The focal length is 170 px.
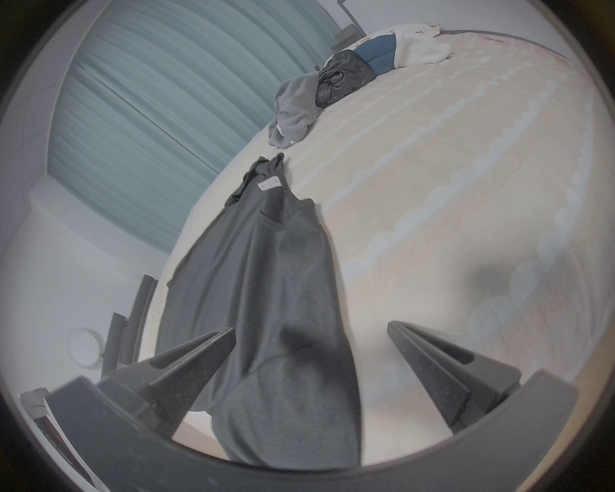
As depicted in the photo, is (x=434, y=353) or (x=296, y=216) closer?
(x=434, y=353)

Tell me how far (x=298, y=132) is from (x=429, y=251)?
34.5 centimetres

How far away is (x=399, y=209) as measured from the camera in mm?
115

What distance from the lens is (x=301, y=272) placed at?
142mm

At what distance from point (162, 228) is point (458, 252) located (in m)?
2.667

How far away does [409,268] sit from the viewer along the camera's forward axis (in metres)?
0.092

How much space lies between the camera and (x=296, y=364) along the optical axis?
10.1 cm

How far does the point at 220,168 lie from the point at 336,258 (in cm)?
175.7

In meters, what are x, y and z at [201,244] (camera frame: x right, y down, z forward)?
(-0.294, -0.004, 0.416)

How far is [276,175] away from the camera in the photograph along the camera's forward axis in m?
0.262

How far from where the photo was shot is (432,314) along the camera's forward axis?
0.072 meters

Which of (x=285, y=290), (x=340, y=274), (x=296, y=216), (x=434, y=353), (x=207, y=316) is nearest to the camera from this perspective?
(x=434, y=353)

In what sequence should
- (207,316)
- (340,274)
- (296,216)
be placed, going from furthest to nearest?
(207,316), (296,216), (340,274)

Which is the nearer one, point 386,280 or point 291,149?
point 386,280

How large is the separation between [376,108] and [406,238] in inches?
9.65

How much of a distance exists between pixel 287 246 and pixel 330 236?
0.164 ft

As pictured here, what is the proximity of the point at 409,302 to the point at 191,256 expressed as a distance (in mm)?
538

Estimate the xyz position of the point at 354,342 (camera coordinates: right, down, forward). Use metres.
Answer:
(0.029, 0.060, 0.092)

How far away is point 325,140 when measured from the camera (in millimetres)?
252

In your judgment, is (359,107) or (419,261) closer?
(419,261)

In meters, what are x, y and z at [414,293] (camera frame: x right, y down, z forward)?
(0.062, 0.027, 0.084)

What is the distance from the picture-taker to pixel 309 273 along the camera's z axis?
0.441 ft

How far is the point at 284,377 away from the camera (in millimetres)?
100
